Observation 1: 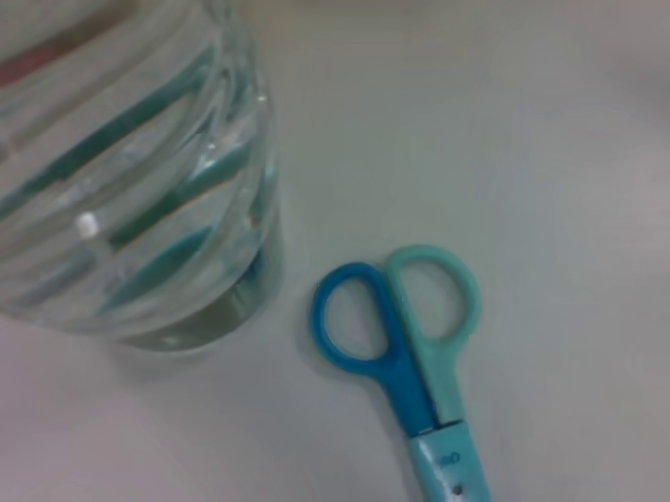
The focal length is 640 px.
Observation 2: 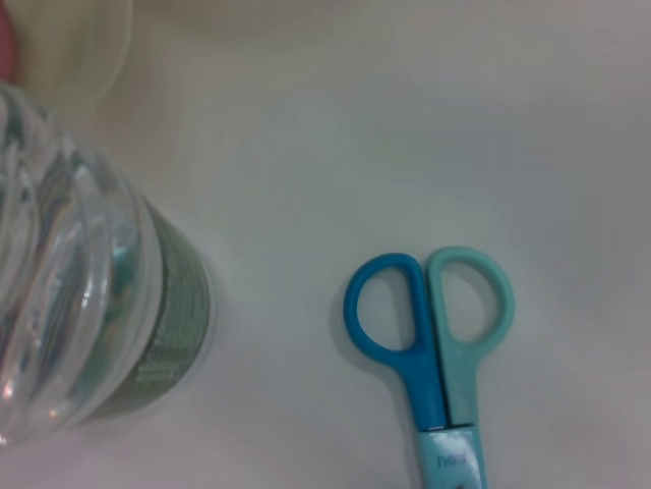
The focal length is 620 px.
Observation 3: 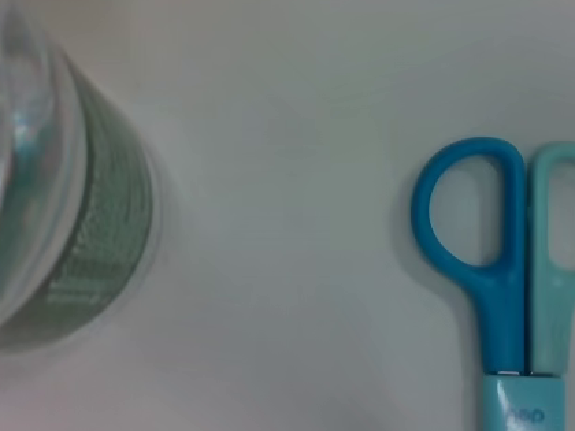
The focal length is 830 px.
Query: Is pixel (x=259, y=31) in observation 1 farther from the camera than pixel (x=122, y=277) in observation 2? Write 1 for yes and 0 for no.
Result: 1
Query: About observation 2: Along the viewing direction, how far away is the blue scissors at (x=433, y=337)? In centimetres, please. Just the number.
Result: 19.5
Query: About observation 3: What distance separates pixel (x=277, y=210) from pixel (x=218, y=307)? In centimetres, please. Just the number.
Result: 2.7
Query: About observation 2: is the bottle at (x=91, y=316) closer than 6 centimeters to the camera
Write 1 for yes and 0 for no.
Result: 0
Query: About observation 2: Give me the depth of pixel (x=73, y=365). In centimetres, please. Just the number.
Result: 9.5
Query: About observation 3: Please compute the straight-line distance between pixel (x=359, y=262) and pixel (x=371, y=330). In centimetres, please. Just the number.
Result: 1.6
